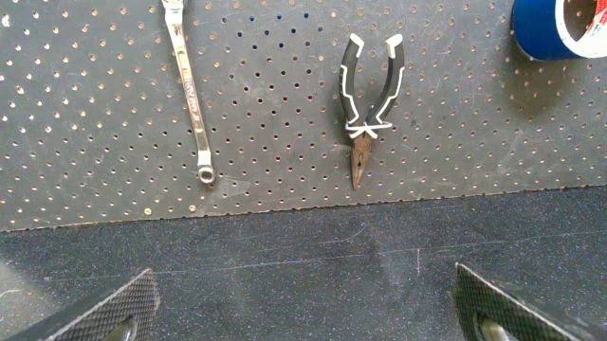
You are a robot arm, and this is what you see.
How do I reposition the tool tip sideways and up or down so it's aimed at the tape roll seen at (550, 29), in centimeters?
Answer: right 20.7cm and up 6.6cm
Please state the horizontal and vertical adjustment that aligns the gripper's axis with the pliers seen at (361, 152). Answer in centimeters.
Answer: right 5.5cm and down 5.8cm
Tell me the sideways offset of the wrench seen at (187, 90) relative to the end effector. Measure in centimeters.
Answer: left 12.1cm
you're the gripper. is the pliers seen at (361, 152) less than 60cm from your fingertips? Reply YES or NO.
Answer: YES
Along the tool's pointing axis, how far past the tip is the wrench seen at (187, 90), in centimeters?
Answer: 22.3cm
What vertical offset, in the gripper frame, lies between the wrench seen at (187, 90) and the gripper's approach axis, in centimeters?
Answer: up 1.2cm
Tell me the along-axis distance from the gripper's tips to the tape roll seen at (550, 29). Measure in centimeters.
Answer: 23.9cm
